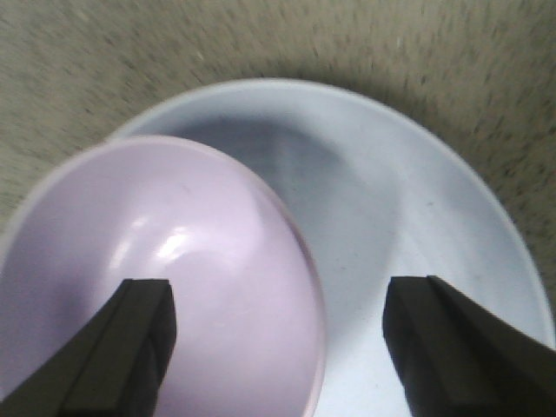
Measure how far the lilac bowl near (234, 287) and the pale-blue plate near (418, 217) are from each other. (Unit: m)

That's roughly 0.084 metres.

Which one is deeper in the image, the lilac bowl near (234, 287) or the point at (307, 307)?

The lilac bowl near (234, 287), it's more distant.

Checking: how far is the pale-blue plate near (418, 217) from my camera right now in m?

Estimated at 0.183 metres.

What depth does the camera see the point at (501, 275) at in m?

Its depth is about 0.166 metres.

